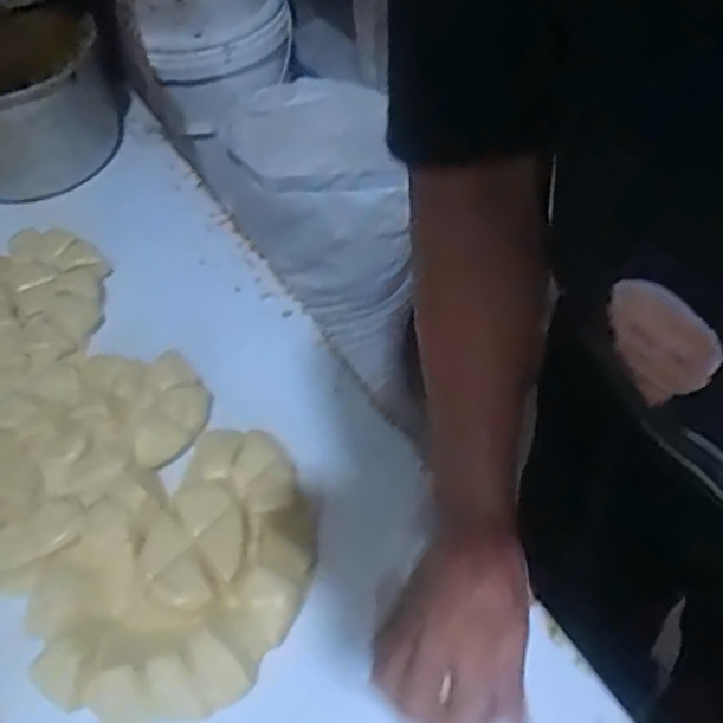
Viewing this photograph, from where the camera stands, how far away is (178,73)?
114.5 centimetres

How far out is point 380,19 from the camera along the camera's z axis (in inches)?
42.94

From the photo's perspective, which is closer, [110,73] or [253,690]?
[253,690]

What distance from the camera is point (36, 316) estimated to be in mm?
694

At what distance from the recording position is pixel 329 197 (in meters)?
1.087

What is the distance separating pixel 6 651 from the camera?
20.70 inches

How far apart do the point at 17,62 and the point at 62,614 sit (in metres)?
0.657

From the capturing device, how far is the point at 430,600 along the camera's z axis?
494mm

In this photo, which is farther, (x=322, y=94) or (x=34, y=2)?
(x=322, y=94)

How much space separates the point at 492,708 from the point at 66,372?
0.459 metres

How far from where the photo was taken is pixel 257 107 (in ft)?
4.007

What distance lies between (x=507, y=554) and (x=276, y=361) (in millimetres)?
306

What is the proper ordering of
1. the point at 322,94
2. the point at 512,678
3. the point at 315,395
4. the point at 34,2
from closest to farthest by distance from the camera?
1. the point at 512,678
2. the point at 315,395
3. the point at 34,2
4. the point at 322,94

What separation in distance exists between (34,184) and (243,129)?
0.456 metres

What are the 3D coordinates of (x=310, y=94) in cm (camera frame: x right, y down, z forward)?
(-9.0, -47.2, 123.6)

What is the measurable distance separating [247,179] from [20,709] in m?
0.843

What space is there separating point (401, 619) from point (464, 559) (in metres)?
0.059

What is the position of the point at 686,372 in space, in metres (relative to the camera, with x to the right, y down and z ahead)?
(0.149, 0.004, 0.335)

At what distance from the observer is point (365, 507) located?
0.660 meters

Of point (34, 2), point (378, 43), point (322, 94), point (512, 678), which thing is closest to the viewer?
point (512, 678)

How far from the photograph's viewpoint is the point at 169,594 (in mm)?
512

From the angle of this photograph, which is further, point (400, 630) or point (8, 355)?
point (8, 355)

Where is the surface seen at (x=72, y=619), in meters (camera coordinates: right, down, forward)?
(-0.204, 0.180, 0.514)
